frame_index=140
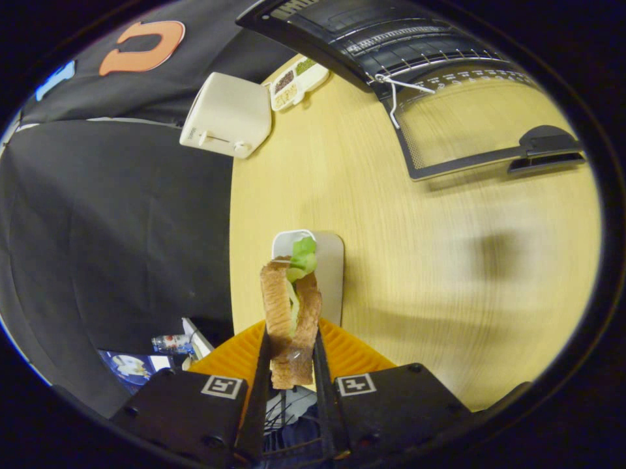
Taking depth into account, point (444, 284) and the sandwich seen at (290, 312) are 14.6 centimetres apart.
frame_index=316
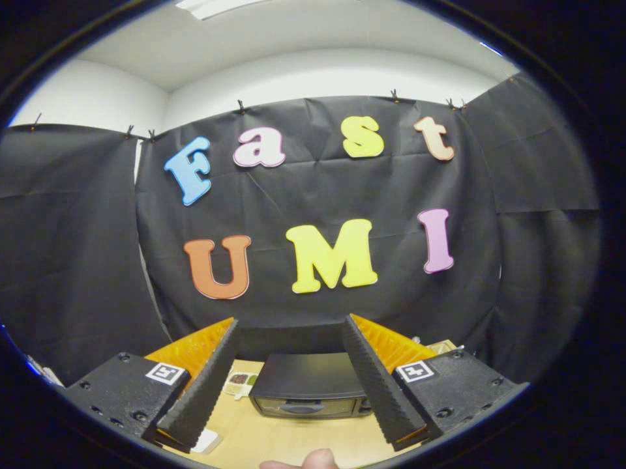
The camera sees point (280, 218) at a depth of 83.3 centimetres.
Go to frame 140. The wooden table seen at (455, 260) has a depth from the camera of 16.0 centimetres.
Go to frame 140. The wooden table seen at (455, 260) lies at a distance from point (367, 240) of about 10.1 centimetres.
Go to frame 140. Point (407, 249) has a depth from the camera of 19.5 centimetres.
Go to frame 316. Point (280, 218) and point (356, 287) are 44.0 centimetres apart.
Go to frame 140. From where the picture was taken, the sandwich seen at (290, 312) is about 11.7 centimetres away.
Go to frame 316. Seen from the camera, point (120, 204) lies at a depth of 66.9 centimetres.
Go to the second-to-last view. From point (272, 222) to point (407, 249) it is 22.4 centimetres.
